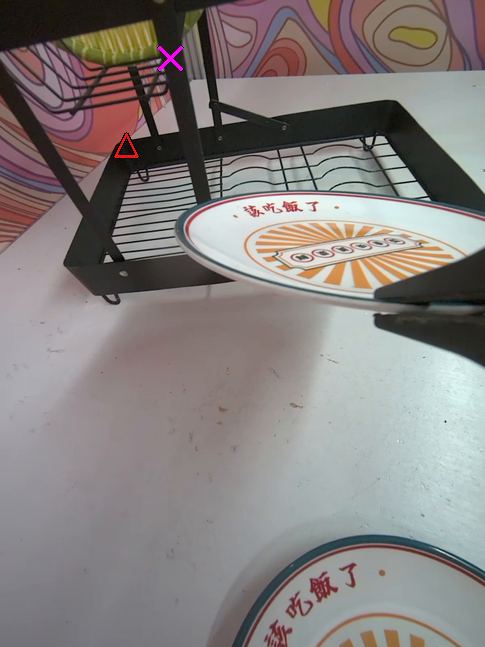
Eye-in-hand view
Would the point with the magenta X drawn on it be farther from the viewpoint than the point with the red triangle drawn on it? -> no
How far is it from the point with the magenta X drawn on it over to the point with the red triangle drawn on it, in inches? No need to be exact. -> 13
